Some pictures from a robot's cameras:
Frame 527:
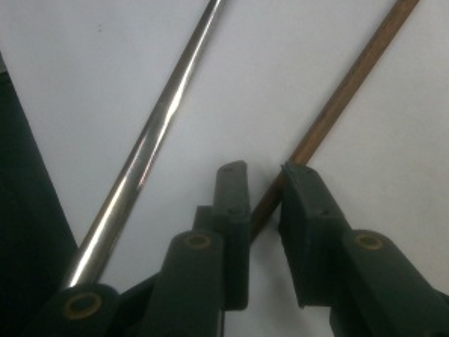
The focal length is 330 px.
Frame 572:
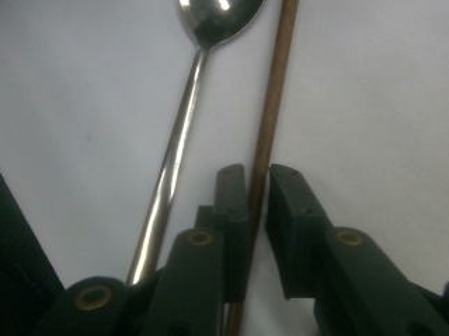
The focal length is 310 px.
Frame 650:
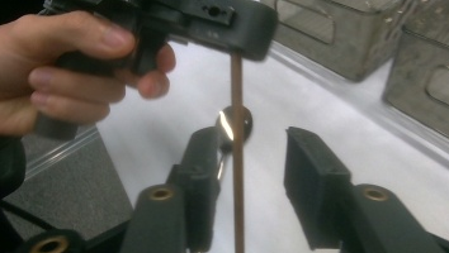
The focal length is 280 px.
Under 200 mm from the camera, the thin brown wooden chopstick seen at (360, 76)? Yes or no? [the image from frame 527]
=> Yes
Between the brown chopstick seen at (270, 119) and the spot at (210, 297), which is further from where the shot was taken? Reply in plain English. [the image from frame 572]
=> the brown chopstick seen at (270, 119)
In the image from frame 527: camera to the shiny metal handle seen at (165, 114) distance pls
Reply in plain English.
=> It's about 116 mm away.
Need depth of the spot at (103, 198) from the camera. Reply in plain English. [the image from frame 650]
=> It's about 1042 mm away.
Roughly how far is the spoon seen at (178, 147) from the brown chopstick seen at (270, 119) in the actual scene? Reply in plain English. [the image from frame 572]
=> Close to 36 mm.
